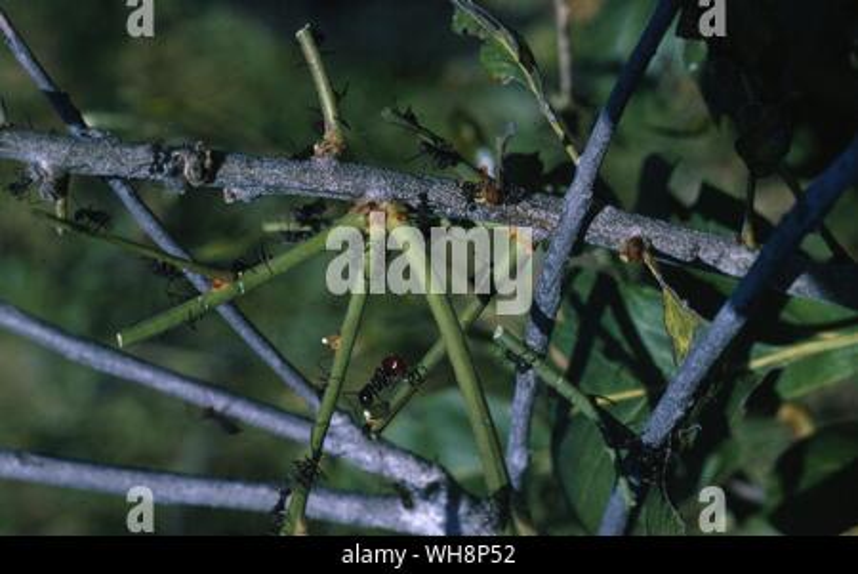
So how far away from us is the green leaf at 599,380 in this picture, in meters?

0.336 meters

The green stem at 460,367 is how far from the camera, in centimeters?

24.1 centimeters

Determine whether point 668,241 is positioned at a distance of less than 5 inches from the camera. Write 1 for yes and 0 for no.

0

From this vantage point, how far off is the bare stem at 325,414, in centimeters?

24.4 centimeters

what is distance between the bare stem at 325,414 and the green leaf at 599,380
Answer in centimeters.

10.5 centimeters

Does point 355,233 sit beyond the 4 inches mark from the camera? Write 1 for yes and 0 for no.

1

